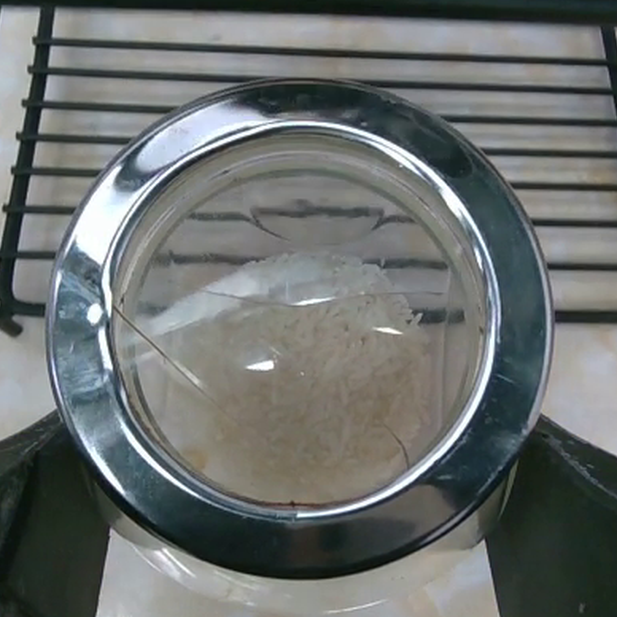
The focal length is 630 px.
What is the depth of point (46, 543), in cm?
9.9
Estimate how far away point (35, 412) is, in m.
0.20
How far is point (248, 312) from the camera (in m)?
0.10
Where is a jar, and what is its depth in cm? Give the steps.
Position in the image: (299, 310)
Endpoints: (50, 294), (543, 392)
Size in pixels = √((543 - 50)² + (392 - 294)²) = 503 px
True size ≈ 7.4 cm
Distance from the camera = focal length × true size / size in pixels = 630 × 7.4 / 503 = 9.3 cm
